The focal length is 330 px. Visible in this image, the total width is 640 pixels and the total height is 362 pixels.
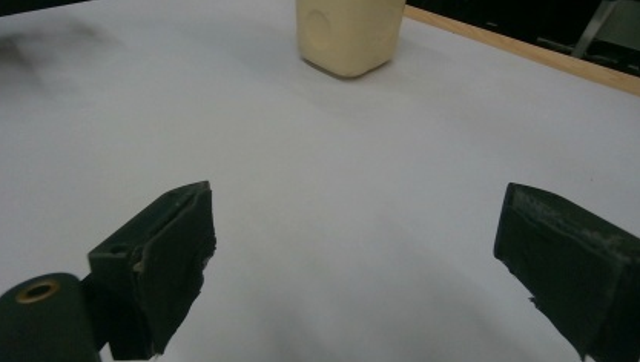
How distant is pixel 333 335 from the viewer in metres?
0.155

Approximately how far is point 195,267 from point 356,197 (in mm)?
146

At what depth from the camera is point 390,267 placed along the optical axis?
0.591ft

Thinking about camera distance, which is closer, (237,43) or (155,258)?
(155,258)

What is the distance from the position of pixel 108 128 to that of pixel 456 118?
282 millimetres

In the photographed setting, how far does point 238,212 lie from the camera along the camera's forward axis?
205 millimetres

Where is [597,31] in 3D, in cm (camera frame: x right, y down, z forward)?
(108.8, -58.7, 129.7)

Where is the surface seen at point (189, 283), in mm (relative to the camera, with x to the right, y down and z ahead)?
(-30, 23, 76)

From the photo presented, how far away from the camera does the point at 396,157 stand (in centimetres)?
24.3

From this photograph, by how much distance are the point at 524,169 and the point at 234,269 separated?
0.207 metres

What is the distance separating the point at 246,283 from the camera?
0.567 ft

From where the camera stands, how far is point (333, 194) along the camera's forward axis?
21.7 centimetres

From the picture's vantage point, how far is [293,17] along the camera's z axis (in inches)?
16.83

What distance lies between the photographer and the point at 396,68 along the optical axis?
0.337 metres

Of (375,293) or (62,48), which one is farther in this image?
(62,48)

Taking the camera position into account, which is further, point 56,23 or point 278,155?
point 56,23

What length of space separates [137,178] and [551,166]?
290 millimetres

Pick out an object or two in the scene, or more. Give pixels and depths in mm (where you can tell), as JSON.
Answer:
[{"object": "cup", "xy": [349, 34], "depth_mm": 282}, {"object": "wooden strip", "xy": [525, 51]}]
